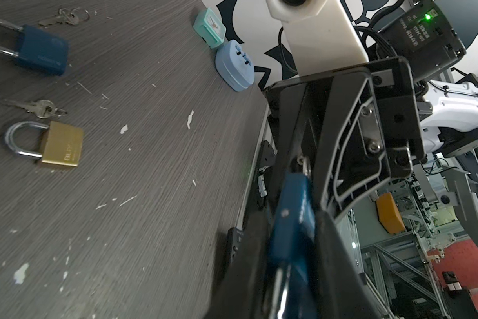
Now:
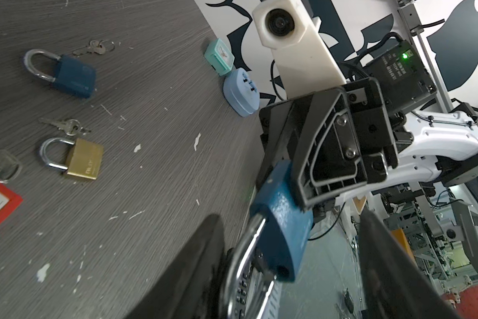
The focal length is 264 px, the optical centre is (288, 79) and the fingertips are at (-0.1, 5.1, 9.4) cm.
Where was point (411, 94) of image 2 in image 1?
[436, 60]
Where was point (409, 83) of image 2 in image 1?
[433, 48]
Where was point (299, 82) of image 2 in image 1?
[314, 60]
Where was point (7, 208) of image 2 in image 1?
out of view
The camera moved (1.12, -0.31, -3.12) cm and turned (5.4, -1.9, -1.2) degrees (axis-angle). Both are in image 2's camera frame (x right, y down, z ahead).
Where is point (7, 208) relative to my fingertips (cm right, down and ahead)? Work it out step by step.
In image 1: out of view, so can't triangulate
Depth by eye ≈ 19.1 cm
Right of the camera ≈ -20.4 cm
Down from the camera ≈ 8.8 cm
Offset = (right, down, depth) - fingertips = (-20.4, 8.8, 19.1) - (-0.1, 5.1, 9.4) = (-20.3, 3.7, 9.7) cm
Between the fingers? no
